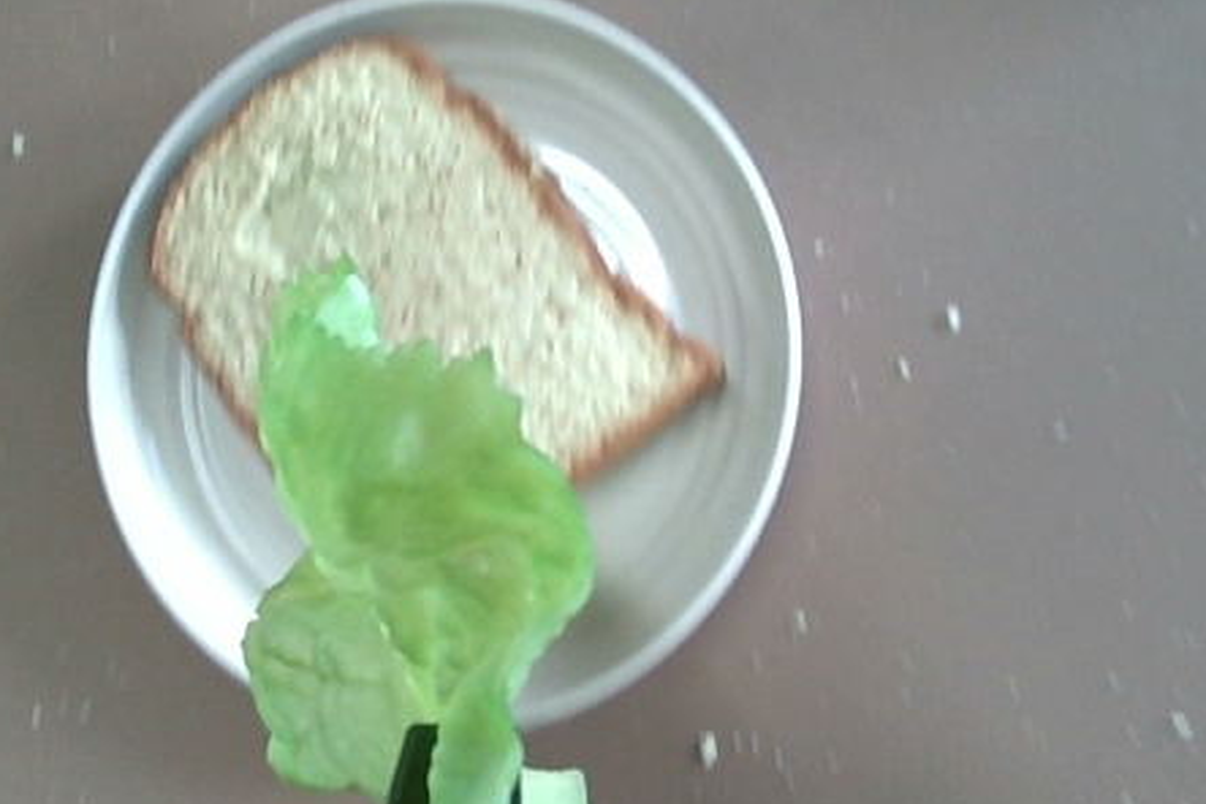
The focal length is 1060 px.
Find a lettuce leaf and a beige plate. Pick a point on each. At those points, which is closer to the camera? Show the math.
Lettuce leaf: pixel (444, 569), depth ≈ 14.2 cm
Beige plate: pixel (669, 188), depth ≈ 27.7 cm
Comparison: 14.2 < 27.7
Closer: lettuce leaf
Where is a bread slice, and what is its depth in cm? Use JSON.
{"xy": [359, 158], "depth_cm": 28.3}
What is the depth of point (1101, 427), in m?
0.264
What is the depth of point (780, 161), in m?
0.285
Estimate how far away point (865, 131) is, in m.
0.280
